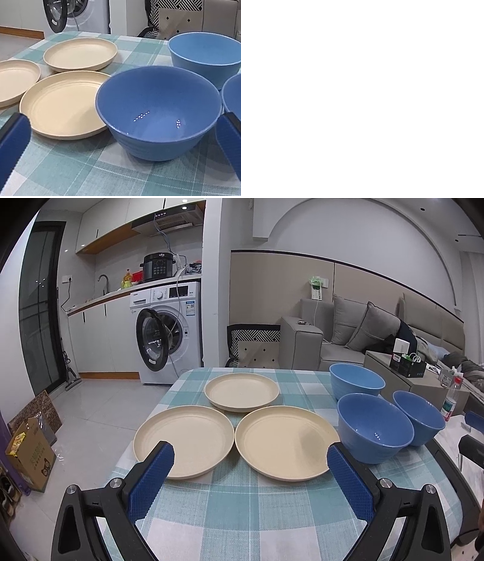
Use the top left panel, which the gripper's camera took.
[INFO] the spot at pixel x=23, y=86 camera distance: 47.4 centimetres
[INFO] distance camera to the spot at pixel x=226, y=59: 45.3 centimetres
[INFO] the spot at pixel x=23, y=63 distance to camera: 53.7 centimetres
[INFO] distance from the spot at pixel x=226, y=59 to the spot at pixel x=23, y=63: 50.0 centimetres
